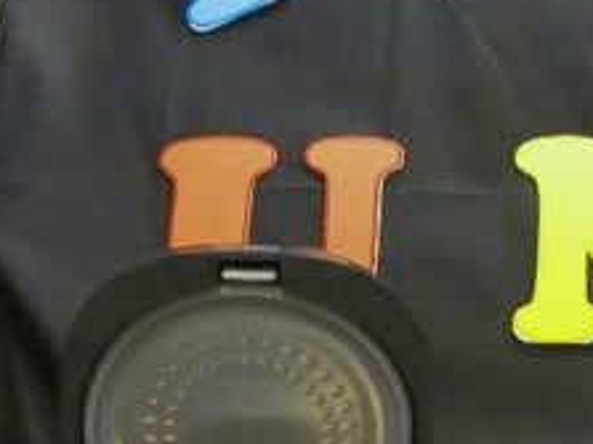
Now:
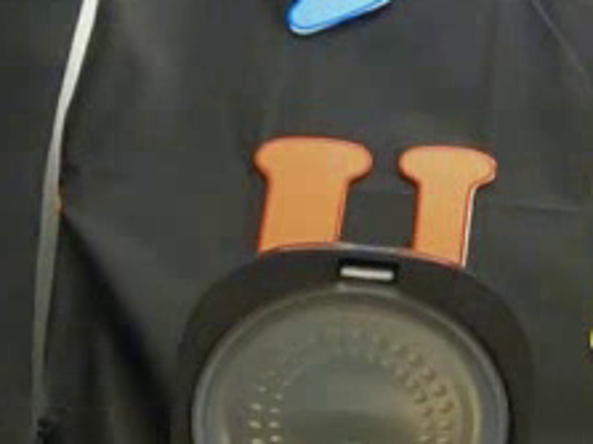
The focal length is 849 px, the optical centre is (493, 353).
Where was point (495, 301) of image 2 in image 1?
[387, 296]
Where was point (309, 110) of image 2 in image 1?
[211, 108]
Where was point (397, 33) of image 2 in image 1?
[298, 24]
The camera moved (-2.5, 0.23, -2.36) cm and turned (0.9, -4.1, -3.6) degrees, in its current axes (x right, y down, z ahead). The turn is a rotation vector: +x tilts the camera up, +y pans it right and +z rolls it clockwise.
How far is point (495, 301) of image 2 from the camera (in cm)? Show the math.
Match in image 1: (387, 296)
Lens distortion: too large to triangulate
Depth ≈ 49.1 cm
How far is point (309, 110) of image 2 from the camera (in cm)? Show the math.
Match in image 1: (211, 108)
Lens distortion: too large to triangulate
Depth ≈ 106.8 cm
